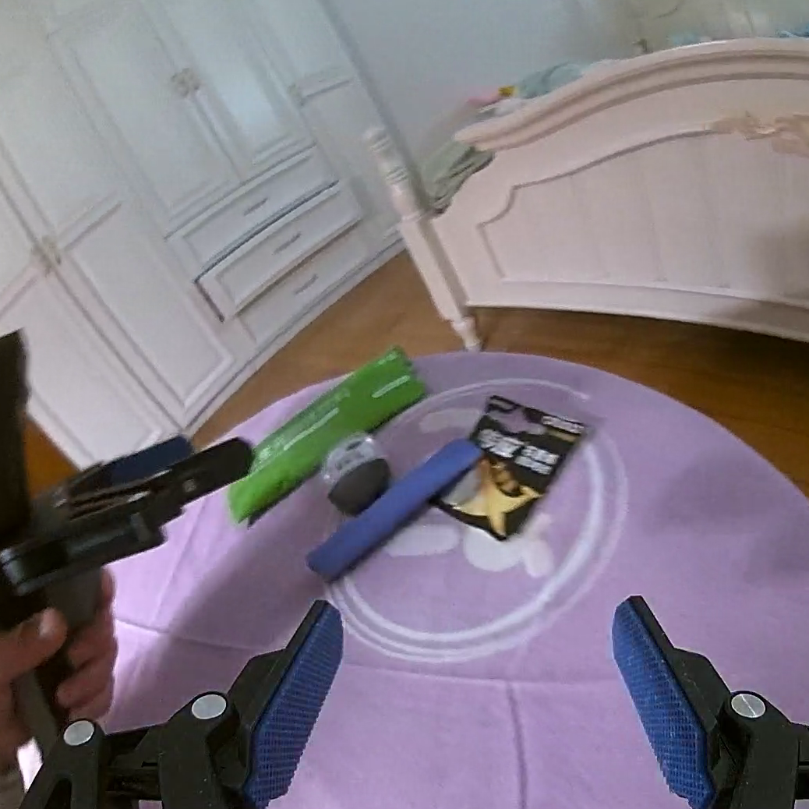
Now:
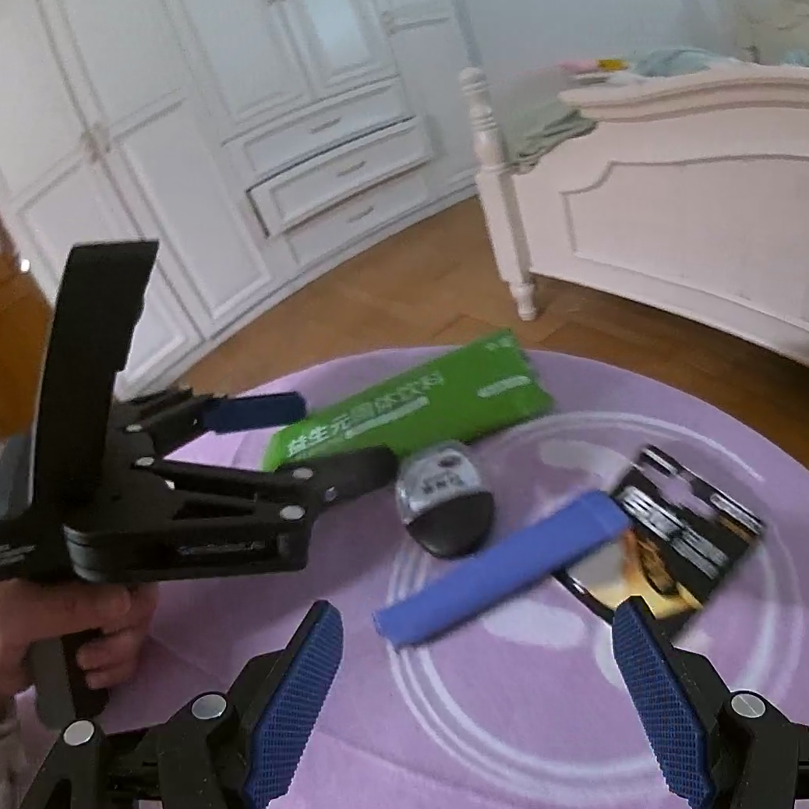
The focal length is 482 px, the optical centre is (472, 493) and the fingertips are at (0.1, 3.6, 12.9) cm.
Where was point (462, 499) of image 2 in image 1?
[362, 466]
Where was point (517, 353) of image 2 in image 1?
[402, 361]
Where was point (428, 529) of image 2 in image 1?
[342, 494]
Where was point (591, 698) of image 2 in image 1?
[466, 582]
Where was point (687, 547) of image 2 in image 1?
[527, 458]
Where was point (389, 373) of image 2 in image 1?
[312, 400]
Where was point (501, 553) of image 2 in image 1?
[392, 497]
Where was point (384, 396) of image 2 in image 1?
[309, 415]
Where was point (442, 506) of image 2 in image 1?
[349, 475]
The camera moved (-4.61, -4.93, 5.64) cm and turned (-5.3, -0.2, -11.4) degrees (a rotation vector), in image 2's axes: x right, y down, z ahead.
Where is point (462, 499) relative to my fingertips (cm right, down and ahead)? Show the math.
In image 1: (362, 466)
Lens distortion: small
Corrected for the turn = (362, 466) rotated by (5.3, 0.2, 11.4) degrees = (375, 400)
Disparity in y = 400 - 499 = -99 px
Pixels from centre = 400 - 493 = -93 px
Depth = (focal length × move down - pixels from centre × move ahead) / disparity = (482 × (-4.93) - (-93) × 5.64) / (-99) = (-2376.26 - (-524.52)) / (-99) = -1851.74 / (-99) = 18.7 cm
Right of the camera = (x - centre x) × depth / focal length = (462 - 472) × 18.7 / 482 = -0.4 cm
Down from the camera = (y - centre y) × depth / focal length = (499 - 493) × 18.7 / 482 = 0.2 cm
From the fingertips = (right, down, depth) - fingertips = (-0.4, 0.2, 18.7) - (0.1, 3.6, 12.9) = (-0.5, -3.4, 5.8) cm
Between the fingers? no
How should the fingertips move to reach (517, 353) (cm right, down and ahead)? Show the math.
In image 1: (402, 361)
Lens distortion: small
Corrected for the turn = (402, 361) rotated by (5.3, 0.2, 11.4) degrees = (434, 300)
Disparity in x = 434 - 517 = -83 px
Pixels from centre = 434 - 472 = -38 px
Depth = (focal length × move right - pixels from centre × move ahead) / disparity = (482 × (-4.61) - (-38) × 5.64) / (-83) = (-2222.02 - (-214.32)) / (-83) = -2007.7 / (-83) = 24.2 cm
Right of the camera ≈ 2.4 cm
Down from the camera ≈ -7.3 cm
From the fingertips = (right, down, depth) - fingertips = (2.4, -7.3, 24.2) - (0.1, 3.6, 12.9) = (2.3, -10.9, 11.3) cm
Between the fingers? no
